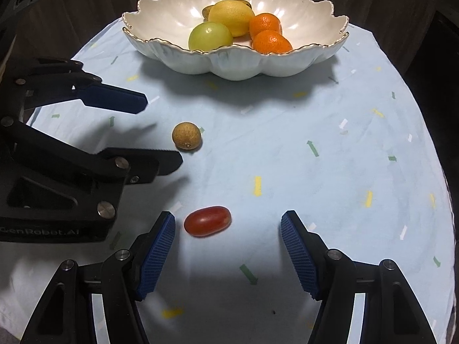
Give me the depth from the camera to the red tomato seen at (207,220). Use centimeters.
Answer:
The camera is 12.2 cm from the red tomato seen at (207,220).
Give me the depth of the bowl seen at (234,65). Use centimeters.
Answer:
The camera is 14.7 cm from the bowl seen at (234,65).
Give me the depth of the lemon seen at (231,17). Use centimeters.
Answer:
The camera is 20.2 cm from the lemon seen at (231,17).
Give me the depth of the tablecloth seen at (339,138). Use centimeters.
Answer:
The camera is 16.5 cm from the tablecloth seen at (339,138).
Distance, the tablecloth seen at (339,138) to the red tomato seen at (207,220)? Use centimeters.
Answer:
Just about 13.6 cm.
